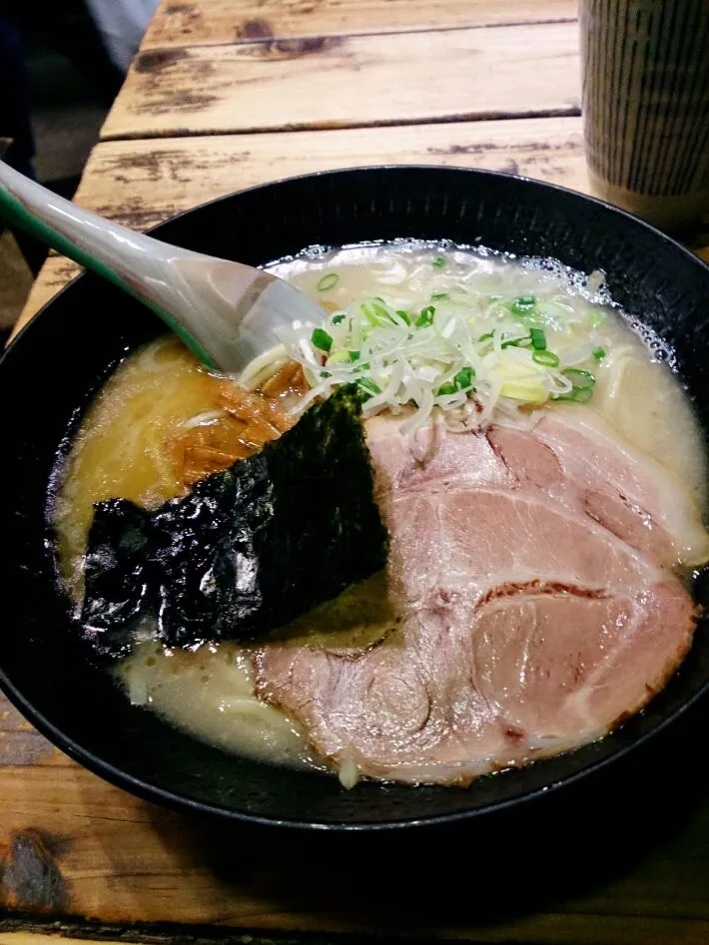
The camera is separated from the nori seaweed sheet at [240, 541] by 28.7 centimeters.
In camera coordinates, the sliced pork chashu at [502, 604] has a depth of 27.5 centimeters.
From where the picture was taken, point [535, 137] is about 42.8 centimeters away.
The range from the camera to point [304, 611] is 27.9 centimeters.
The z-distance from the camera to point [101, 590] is 29.5 centimeters.
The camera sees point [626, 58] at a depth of 33.1 centimeters.
